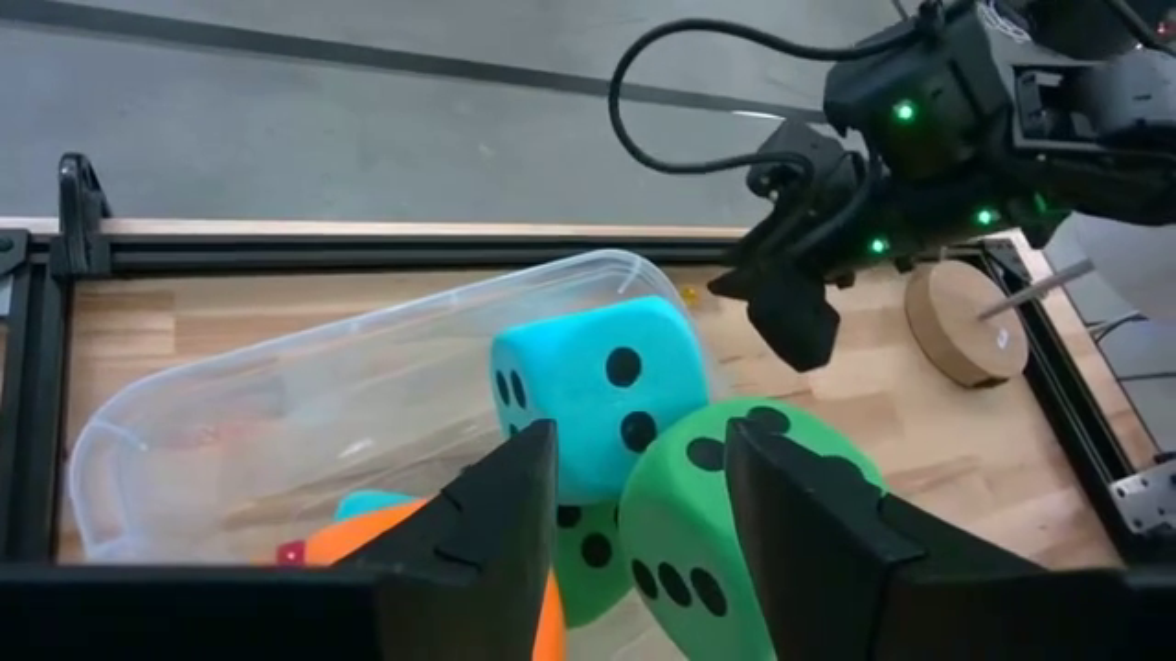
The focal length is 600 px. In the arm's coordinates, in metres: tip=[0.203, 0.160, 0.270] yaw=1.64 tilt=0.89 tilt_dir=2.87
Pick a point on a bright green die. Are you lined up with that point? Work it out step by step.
Bright green die: at (680, 540)
Going straight down, the gripper lands at: (423, 576)
Offset right in the picture ~ 0.059 m
Offset up in the picture ~ -0.002 m
Picture right, in the arm's axes = (cos(yaw), sin(yaw)) = (cos(1.64), sin(1.64)) = (-0.069, 0.998)
Picture up, in the arm's axes = (-sin(yaw), cos(yaw)) = (-0.998, -0.069)
Move = offset right * picture right + offset up * picture up = 0.059 * (-0.069, 0.998) + (-0.002) * (-0.998, -0.069) = (-0.002, 0.059) m
Goal = tip + move = (0.203, 0.160) + (-0.002, 0.059) = (0.201, 0.219) m
Distance to move = sqrt((-0.002)**2 + 0.059**2) = 0.059 m
Lined up (within 0.02 m)? 0.059 >= 0.02, so no
